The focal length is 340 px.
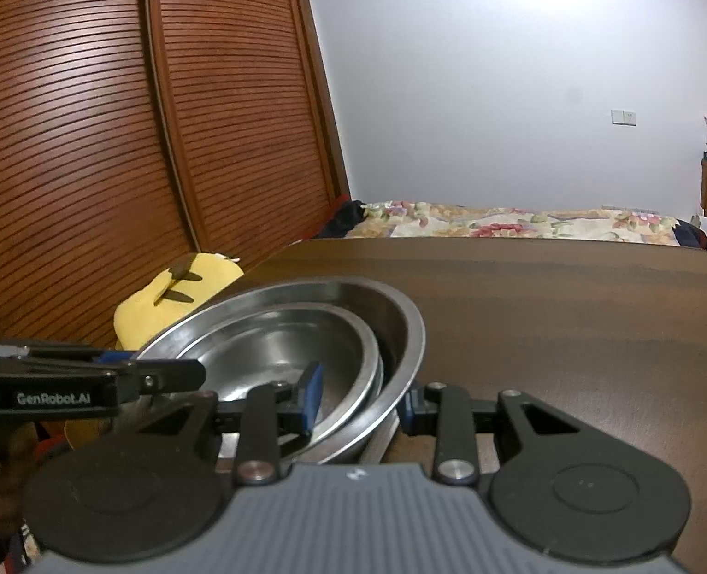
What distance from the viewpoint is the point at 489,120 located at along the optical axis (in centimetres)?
170.1

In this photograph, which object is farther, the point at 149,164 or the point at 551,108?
the point at 551,108

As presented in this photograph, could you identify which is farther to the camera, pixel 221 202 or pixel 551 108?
pixel 551 108

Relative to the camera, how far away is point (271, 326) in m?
0.199

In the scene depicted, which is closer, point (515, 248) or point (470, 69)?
point (515, 248)

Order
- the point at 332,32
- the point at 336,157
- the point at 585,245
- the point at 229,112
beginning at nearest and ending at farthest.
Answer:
the point at 585,245 → the point at 229,112 → the point at 336,157 → the point at 332,32

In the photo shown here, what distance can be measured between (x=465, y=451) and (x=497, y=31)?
7.106ft

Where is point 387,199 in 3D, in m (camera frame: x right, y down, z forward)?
(0.236, -0.615, 2.300)

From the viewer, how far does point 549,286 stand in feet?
0.921

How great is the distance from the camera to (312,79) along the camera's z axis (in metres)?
1.200

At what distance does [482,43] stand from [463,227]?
1.254 m

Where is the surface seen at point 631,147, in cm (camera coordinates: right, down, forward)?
(158.9, -81.4, 131.4)

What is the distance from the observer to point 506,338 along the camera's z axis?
0.236 meters

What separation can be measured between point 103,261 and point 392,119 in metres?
1.881

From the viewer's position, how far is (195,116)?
826 millimetres

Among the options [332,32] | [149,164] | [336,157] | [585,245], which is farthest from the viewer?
[332,32]

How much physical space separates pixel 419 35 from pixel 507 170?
100.3cm

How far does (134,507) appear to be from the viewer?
0.041 metres

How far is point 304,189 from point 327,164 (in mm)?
175

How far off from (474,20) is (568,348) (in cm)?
208.0

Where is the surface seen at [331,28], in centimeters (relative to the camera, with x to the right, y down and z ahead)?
(-16.0, -178.0, 182.2)

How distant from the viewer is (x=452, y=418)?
75mm

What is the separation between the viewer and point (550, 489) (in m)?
0.046
